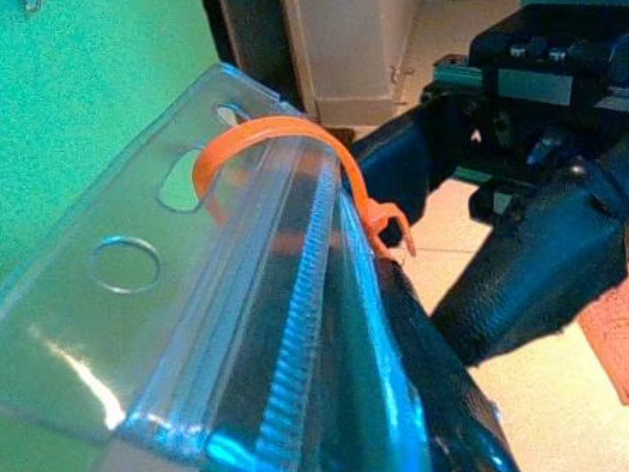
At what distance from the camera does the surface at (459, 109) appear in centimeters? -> Roughly 17.0 cm.
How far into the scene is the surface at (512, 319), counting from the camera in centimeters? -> Looks like 10.8 cm.
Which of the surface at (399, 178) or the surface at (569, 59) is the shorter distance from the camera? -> Going with the surface at (569, 59).
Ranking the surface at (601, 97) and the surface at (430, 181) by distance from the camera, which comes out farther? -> That would be the surface at (430, 181).
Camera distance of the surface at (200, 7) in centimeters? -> 56.1 cm or so.
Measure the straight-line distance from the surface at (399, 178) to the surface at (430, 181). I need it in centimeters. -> Close to 1.4 cm.
